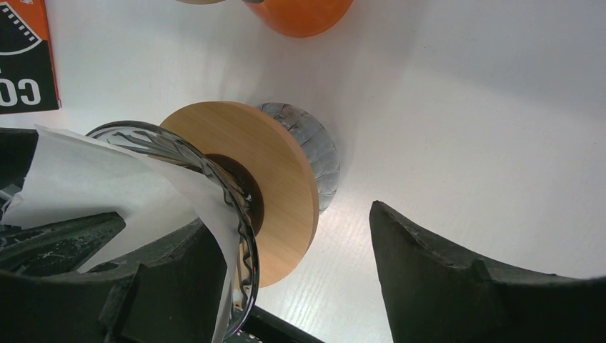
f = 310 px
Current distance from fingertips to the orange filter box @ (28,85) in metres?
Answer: 0.371
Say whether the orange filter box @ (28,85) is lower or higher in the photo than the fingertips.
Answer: higher
